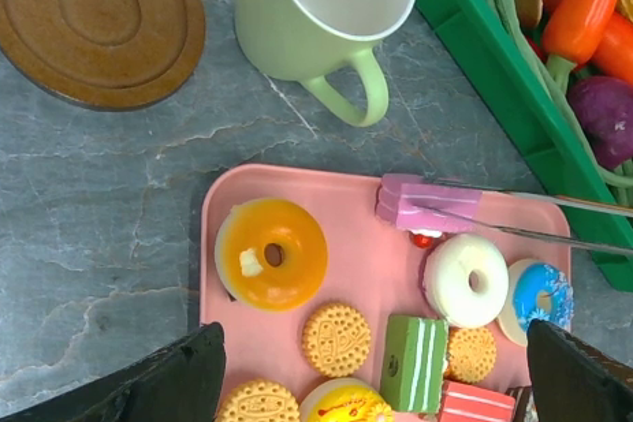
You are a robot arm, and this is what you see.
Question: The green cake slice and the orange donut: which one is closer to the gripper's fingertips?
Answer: orange donut

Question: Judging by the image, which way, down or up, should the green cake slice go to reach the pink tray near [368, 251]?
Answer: up

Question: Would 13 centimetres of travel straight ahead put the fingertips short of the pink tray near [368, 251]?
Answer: Yes

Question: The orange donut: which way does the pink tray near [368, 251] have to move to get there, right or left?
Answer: left

